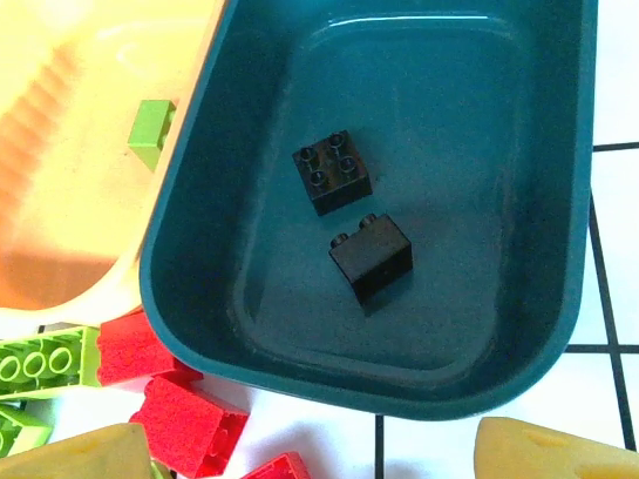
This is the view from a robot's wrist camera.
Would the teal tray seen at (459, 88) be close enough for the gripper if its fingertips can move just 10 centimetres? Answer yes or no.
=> no
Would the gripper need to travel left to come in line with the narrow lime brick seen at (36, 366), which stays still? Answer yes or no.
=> yes
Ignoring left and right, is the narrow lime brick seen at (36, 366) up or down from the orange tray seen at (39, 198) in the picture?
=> down
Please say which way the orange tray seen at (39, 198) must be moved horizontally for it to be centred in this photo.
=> right
